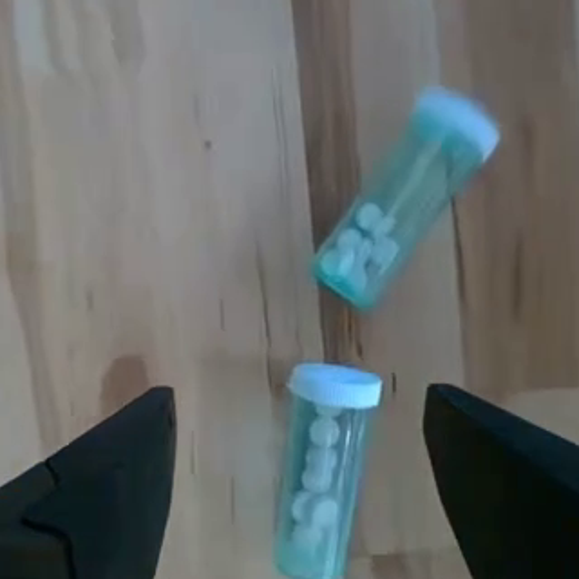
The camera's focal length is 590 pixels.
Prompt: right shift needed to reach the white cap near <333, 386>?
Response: yes

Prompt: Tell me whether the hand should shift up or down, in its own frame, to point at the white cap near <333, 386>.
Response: down

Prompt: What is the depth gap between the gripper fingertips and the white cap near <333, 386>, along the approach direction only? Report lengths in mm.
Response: 58

